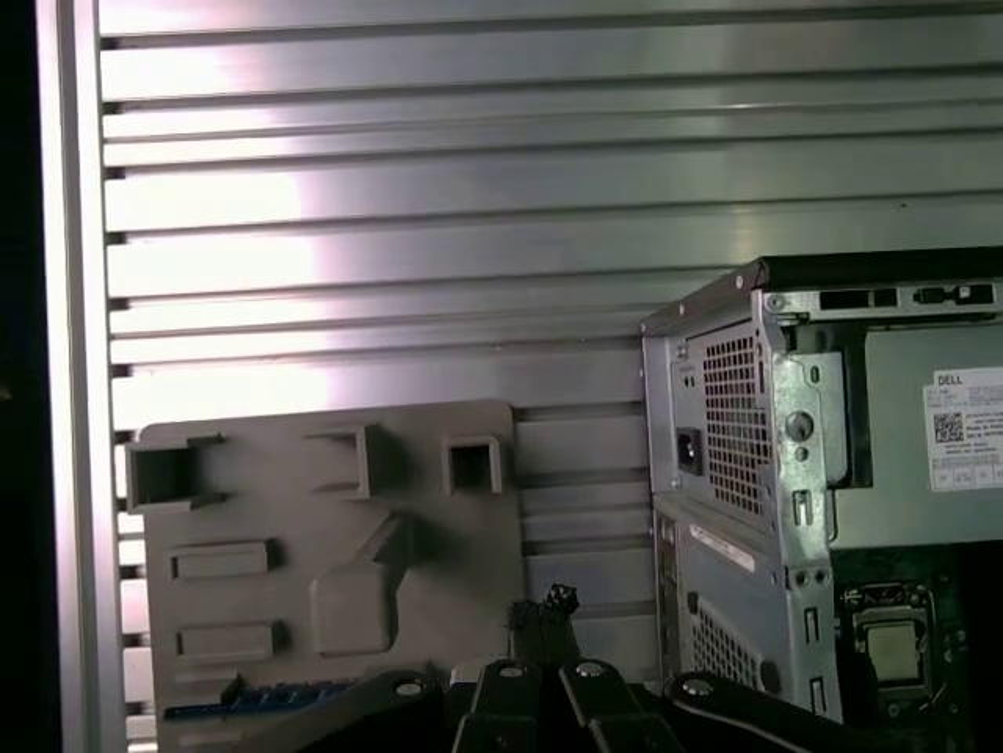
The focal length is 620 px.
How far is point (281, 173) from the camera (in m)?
0.373
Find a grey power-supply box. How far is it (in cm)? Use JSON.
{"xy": [823, 391], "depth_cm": 20.3}
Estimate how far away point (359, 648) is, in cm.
22.1
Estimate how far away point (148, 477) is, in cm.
33.1
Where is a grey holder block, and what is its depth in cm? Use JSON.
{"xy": [353, 600], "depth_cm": 22.2}
